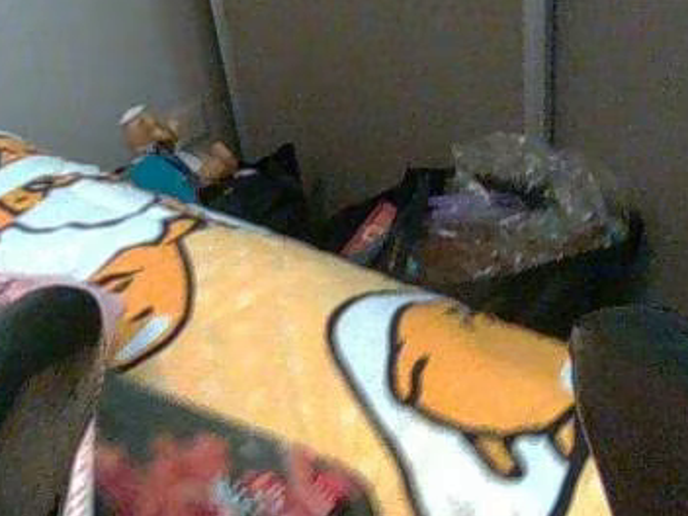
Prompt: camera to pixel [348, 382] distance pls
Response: 418 mm.

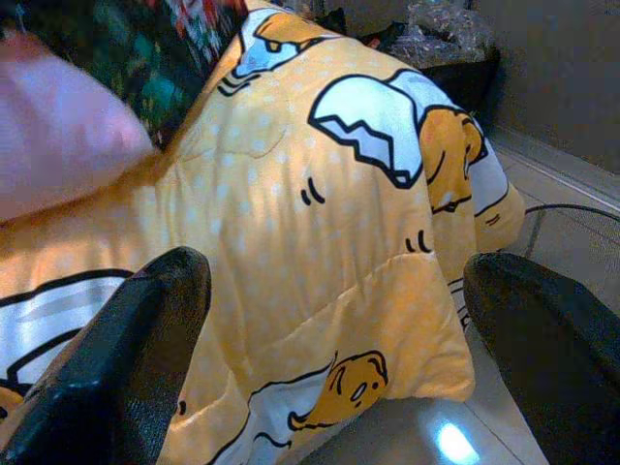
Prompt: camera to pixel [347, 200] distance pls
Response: 355 mm.

